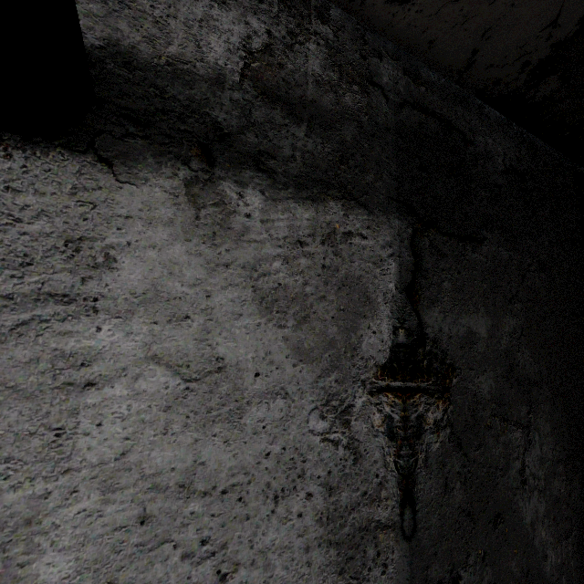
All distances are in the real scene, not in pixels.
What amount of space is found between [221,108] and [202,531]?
2.25 m

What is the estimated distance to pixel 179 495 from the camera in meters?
1.30

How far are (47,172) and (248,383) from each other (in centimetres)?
137

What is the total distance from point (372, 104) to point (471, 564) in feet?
11.2

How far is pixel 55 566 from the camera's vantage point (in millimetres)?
1090

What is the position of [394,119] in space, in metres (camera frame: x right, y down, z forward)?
(0.88, -1.47, 2.50)

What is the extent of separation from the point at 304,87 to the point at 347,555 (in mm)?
2967

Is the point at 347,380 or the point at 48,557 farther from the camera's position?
the point at 347,380

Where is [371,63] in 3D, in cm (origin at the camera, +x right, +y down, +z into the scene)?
(69, -197, 252)

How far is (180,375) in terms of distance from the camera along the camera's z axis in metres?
1.40

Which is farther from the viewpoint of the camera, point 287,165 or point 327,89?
point 327,89

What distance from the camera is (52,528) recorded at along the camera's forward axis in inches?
43.6

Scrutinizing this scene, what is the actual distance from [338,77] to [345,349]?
2112 mm

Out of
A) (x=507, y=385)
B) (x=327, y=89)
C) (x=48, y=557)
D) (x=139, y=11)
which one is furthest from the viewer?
(x=507, y=385)

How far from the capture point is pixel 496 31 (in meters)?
2.58

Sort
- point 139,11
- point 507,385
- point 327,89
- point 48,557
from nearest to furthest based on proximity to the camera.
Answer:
point 48,557 → point 139,11 → point 327,89 → point 507,385

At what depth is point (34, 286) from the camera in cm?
123

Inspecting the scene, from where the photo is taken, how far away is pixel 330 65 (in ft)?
7.51

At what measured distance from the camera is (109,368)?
4.21 feet

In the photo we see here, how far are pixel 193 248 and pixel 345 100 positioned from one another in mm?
1736

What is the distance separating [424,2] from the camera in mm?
2404

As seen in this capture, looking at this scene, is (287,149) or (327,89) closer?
(287,149)

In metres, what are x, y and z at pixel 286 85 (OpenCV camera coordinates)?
(-0.04, -1.45, 2.05)
